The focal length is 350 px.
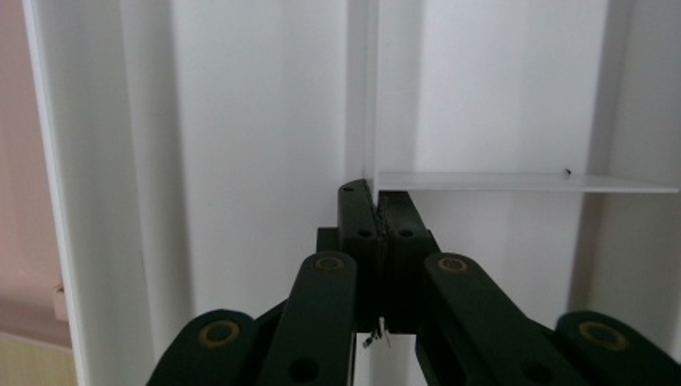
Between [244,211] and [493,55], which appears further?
[244,211]

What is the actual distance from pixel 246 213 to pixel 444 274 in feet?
0.40

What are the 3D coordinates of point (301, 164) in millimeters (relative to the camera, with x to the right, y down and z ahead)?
(-19, -13, 165)

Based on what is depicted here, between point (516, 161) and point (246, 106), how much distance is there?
0.420ft

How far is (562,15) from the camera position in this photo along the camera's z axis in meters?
0.14

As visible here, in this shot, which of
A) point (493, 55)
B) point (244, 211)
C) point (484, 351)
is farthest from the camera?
point (244, 211)

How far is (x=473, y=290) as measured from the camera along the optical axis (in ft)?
0.21

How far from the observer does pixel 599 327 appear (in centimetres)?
5.7

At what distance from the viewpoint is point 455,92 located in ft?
0.50

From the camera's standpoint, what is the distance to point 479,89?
15.1cm

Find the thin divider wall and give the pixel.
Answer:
[371, 89]

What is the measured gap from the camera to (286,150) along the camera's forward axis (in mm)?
164

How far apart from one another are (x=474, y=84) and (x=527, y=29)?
0.093 ft

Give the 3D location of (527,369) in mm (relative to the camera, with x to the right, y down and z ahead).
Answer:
(26, 25, 49)

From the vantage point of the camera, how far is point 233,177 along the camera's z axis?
0.17 meters

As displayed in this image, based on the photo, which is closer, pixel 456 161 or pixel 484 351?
pixel 484 351

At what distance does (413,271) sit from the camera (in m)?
0.08
